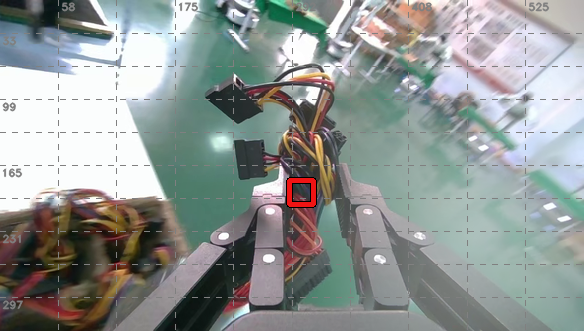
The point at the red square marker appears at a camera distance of 142 millimeters.
